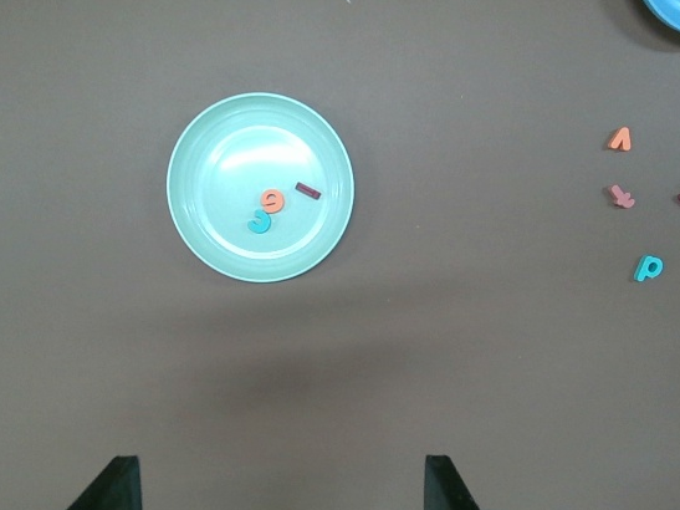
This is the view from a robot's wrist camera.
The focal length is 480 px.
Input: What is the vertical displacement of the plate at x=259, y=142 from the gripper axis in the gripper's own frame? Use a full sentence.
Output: In the end effector frame, the vertical misalignment between the approach axis and the plate at x=259, y=142 is 183 mm up.
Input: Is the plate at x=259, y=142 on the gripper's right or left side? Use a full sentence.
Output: Relative to my fingers, the plate at x=259, y=142 is on my left.
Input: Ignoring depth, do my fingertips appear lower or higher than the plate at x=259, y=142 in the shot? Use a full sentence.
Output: In the shot, the fingertips appear lower than the plate at x=259, y=142.
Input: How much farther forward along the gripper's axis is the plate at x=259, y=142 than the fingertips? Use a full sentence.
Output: The axial distance from the jaws to the plate at x=259, y=142 is 370 mm.
